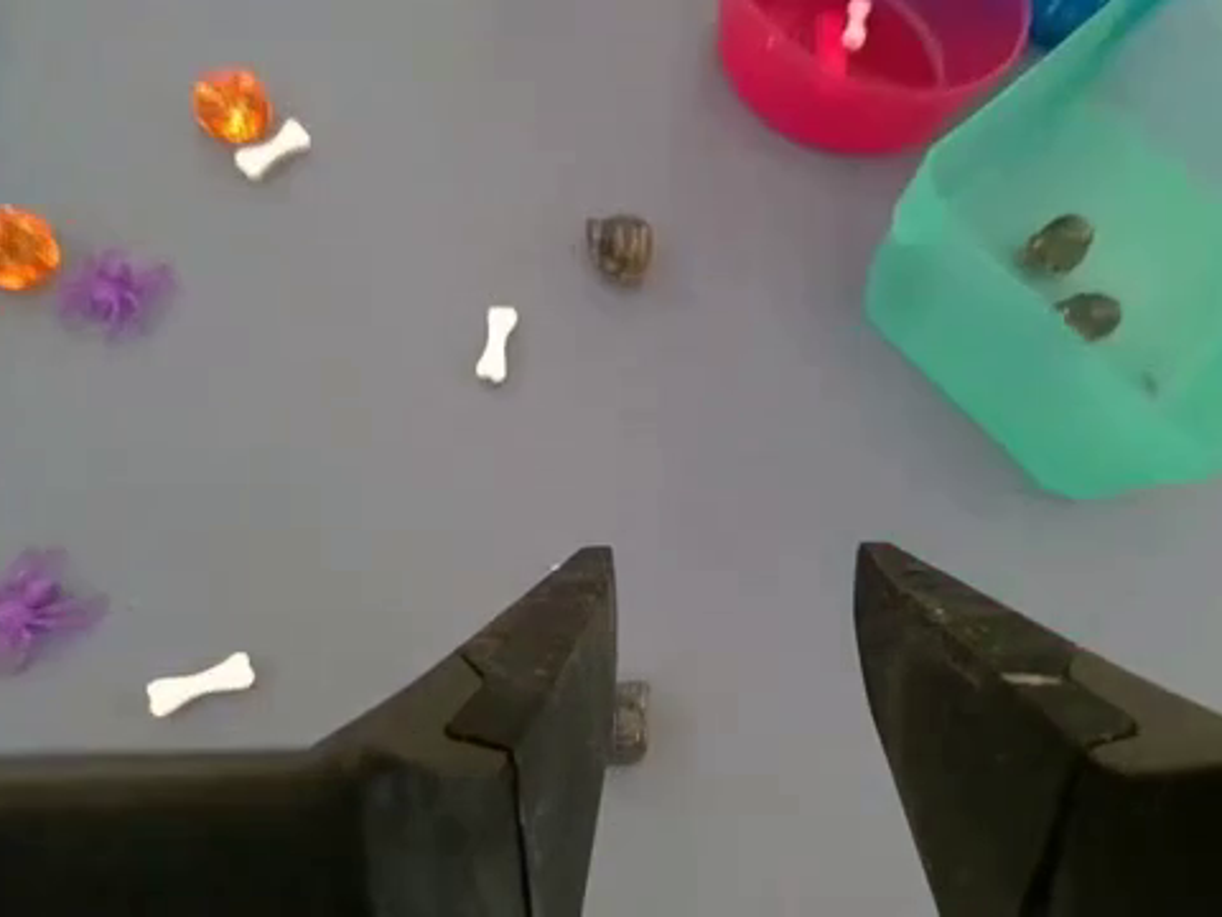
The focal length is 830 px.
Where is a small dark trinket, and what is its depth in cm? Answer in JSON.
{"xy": [619, 233], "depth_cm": 27.4}
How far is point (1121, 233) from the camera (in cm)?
33.4
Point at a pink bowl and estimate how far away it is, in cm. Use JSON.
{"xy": [869, 100], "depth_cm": 28.4}
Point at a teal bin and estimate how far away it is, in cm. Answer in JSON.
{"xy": [1202, 128], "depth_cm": 33.4}
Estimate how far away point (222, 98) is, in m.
0.270
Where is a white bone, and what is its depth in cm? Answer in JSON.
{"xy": [230, 676], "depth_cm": 21.5}
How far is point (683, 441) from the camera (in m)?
0.265
